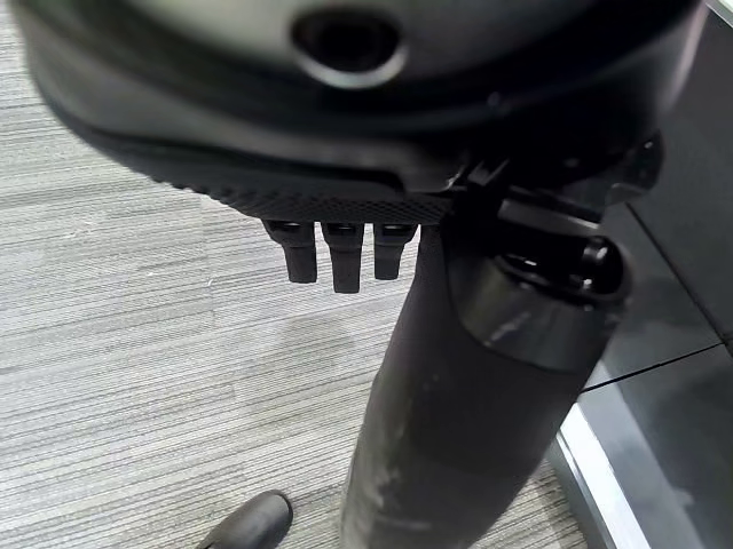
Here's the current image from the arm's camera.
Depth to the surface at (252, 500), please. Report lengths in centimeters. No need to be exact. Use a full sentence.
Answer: The depth of the surface at (252, 500) is 48 centimeters.
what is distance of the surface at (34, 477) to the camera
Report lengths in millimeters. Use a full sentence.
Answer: The surface at (34, 477) appears at a camera distance of 453 millimeters.
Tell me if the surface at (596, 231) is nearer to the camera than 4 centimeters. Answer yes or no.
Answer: No.
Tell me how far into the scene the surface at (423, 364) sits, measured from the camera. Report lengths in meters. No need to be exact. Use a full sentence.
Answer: From where the picture was taken, the surface at (423, 364) is about 0.07 meters away.
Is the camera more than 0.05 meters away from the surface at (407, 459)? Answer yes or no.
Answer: Yes.
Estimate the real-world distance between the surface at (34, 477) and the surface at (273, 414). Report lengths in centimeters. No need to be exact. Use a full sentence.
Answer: The vector from the surface at (34, 477) to the surface at (273, 414) has a length of 31 centimeters.
